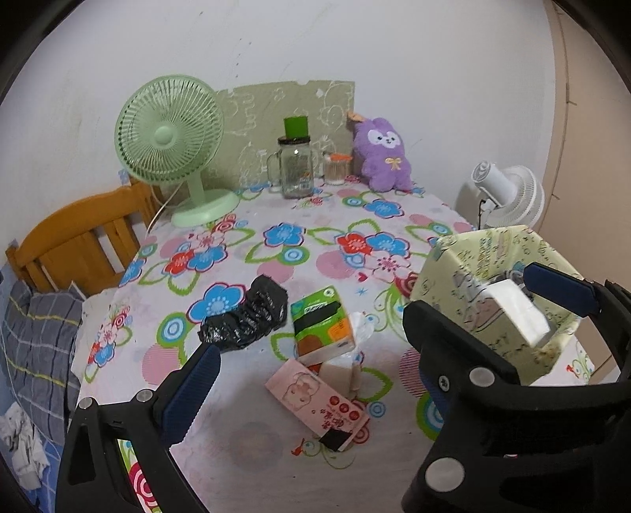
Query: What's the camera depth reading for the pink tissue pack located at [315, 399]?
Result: 7.5 inches
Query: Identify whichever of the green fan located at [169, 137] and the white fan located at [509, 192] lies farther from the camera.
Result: the white fan
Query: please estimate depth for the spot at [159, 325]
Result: 10.5 inches
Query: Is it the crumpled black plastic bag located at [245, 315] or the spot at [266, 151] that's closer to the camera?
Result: the crumpled black plastic bag located at [245, 315]
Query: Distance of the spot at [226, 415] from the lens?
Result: 7.4 inches
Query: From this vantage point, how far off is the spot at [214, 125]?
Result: 13.5 inches
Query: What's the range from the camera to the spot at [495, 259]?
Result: 9.9 inches
